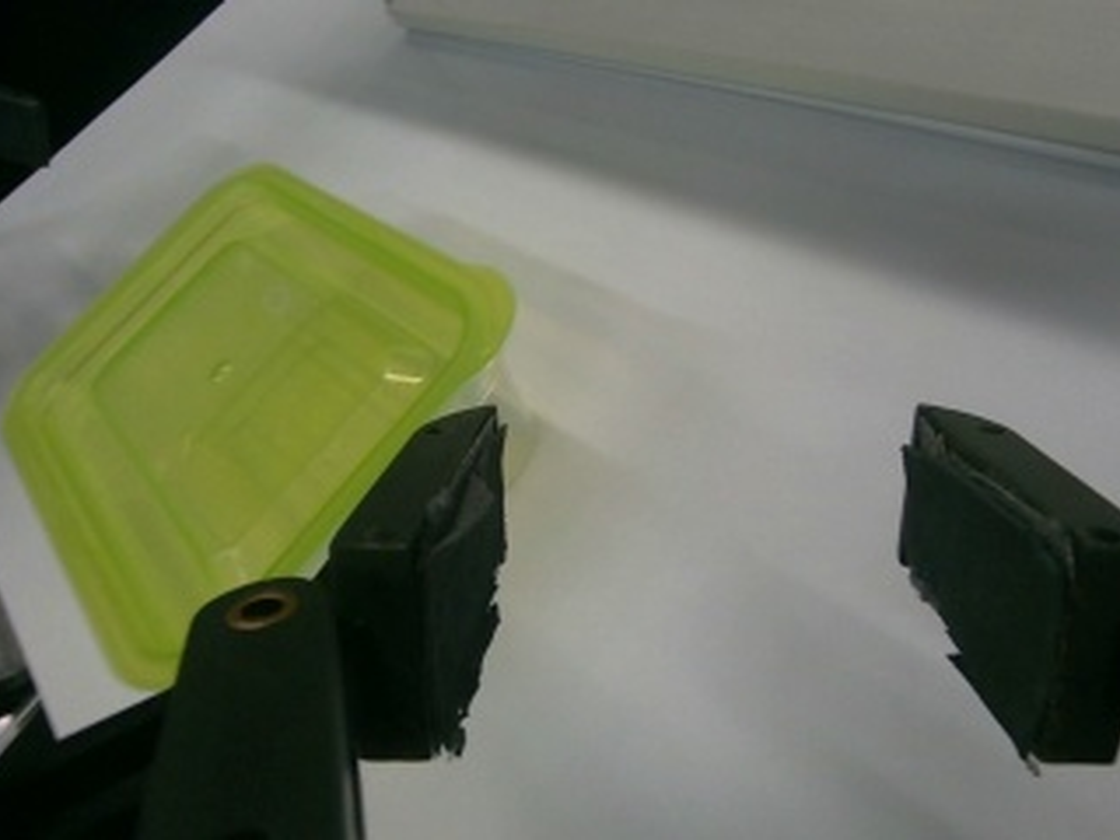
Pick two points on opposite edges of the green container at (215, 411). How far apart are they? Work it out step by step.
Actual span ≈ 11.4 cm
Edge pixels: (67, 571), (404, 234)
Apparent span = sqrt((404 - 67)^2 + (571 - 234)^2) = 477 px
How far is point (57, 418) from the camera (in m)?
0.21
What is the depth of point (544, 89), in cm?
29.0
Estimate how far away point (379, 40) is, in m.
0.36
